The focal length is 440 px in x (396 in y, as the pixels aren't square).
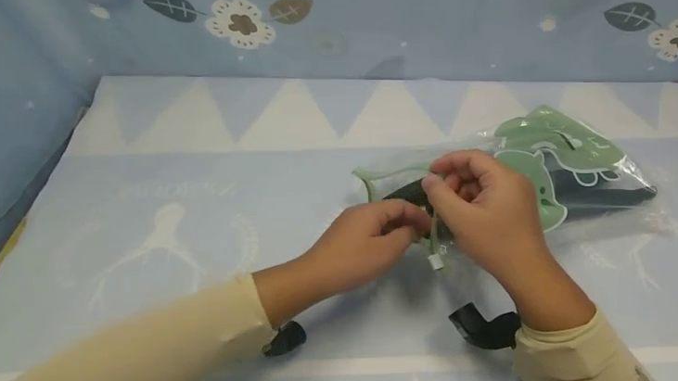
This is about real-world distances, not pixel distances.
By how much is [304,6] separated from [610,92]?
481 mm

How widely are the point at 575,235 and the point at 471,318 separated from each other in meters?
0.215

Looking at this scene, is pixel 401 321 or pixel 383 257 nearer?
pixel 383 257

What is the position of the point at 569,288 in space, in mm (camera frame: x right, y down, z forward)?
(177, 83, 325)

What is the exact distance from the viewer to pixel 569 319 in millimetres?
314

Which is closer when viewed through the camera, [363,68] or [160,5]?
[160,5]

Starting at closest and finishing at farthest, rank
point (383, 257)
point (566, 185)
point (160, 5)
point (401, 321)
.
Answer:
1. point (383, 257)
2. point (401, 321)
3. point (566, 185)
4. point (160, 5)

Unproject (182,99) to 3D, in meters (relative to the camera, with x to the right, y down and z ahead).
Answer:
(-0.244, -0.160, 0.710)

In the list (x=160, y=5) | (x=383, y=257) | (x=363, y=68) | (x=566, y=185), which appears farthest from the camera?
(x=363, y=68)

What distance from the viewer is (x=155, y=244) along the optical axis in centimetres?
54.6

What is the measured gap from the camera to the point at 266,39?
2.135ft

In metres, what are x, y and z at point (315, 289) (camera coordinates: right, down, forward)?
(-0.018, 0.088, 0.362)

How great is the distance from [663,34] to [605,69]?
8.6 cm

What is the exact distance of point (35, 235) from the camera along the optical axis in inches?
22.36

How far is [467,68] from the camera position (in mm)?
654

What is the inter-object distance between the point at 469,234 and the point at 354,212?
10.9 centimetres

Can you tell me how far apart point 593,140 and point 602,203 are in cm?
8.9

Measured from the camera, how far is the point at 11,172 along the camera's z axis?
608mm

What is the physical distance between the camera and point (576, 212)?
0.515 m

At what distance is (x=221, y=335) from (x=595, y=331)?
27.2 centimetres

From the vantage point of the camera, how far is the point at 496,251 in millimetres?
326

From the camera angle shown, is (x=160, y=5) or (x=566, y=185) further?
(x=160, y=5)

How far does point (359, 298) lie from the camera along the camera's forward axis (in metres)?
0.488
